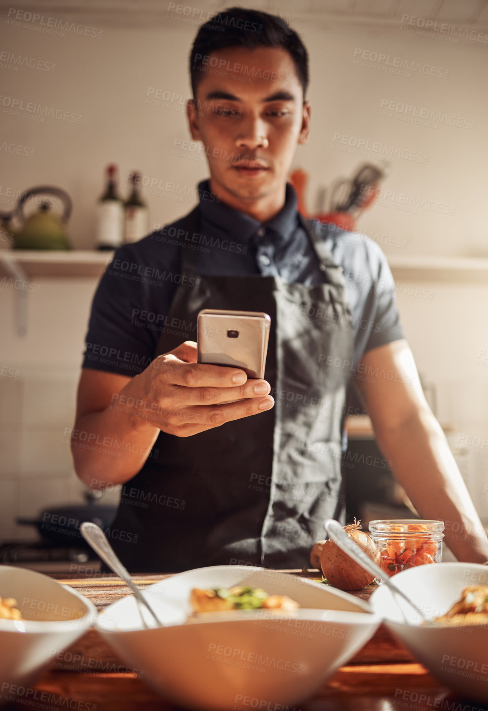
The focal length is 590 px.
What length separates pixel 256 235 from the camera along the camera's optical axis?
1.28 m

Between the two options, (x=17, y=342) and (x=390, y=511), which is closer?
(x=390, y=511)

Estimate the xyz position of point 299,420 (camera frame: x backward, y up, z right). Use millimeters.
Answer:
(-1171, -130, 109)

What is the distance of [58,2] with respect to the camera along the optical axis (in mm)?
2646

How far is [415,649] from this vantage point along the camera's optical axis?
0.44 m

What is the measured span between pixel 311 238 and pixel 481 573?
0.91 meters

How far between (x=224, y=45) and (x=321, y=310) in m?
0.57

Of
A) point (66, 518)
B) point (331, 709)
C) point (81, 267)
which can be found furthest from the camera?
point (81, 267)

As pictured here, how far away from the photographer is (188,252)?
1.25 m

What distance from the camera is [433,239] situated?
277 cm

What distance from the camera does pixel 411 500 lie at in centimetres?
107

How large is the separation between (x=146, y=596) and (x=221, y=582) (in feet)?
0.23

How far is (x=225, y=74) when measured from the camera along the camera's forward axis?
3.84 ft

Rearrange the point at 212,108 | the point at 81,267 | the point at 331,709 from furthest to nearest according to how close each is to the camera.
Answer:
the point at 81,267, the point at 212,108, the point at 331,709

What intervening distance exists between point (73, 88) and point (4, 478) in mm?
1751

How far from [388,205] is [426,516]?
2.01m

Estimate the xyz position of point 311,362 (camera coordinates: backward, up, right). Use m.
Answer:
(-1.22, -0.02, 0.14)

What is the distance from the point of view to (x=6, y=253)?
2305 mm

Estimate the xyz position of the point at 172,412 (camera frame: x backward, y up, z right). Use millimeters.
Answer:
(-833, -81, -101)

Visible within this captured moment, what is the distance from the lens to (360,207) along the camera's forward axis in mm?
2549

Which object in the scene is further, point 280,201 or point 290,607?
point 280,201

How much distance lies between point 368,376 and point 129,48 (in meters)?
2.19

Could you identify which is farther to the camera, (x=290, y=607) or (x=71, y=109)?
(x=71, y=109)
